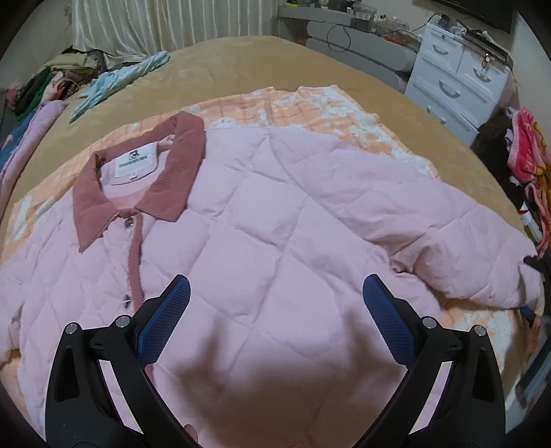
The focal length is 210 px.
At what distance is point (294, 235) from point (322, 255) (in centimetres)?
3.2

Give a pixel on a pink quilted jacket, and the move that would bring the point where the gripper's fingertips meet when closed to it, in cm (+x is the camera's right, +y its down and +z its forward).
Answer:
(261, 226), offset (-1.3, -2.8, 7.0)

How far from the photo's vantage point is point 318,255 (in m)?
0.181

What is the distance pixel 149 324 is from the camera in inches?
2.54

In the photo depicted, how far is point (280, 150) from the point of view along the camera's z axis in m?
0.247

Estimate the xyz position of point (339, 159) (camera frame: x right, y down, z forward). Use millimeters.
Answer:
(73, -68, 225)

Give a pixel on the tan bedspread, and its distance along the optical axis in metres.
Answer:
(241,69), 0.526 metres

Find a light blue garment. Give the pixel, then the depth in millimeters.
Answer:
(117, 83), 536 millimeters

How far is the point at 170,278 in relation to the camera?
0.174m

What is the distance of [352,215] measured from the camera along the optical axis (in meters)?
0.187

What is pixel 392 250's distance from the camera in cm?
16.8

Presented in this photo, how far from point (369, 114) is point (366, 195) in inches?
10.55

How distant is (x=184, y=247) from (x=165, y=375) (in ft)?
0.401

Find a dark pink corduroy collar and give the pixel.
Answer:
(165, 172)

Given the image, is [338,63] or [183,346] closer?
[183,346]

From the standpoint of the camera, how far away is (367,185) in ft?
0.646

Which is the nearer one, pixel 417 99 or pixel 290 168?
pixel 290 168

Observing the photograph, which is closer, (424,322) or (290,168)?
(424,322)

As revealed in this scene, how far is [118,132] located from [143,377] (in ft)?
1.545

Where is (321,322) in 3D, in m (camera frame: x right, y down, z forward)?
(0.037, 0.082, 0.151)

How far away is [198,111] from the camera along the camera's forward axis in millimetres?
340
